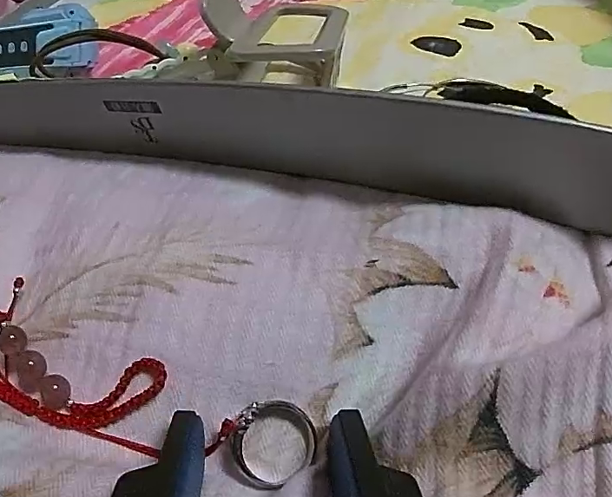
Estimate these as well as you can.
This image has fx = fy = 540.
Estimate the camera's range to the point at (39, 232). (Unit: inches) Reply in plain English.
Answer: In this image, the depth of the point at (39, 232) is roughly 5.8 inches.
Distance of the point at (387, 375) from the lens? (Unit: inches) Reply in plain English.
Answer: From the look of it, the point at (387, 375) is 4.4 inches from the camera.
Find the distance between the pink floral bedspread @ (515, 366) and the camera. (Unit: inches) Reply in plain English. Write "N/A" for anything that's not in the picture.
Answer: The camera is separated from the pink floral bedspread @ (515, 366) by 3.9 inches.
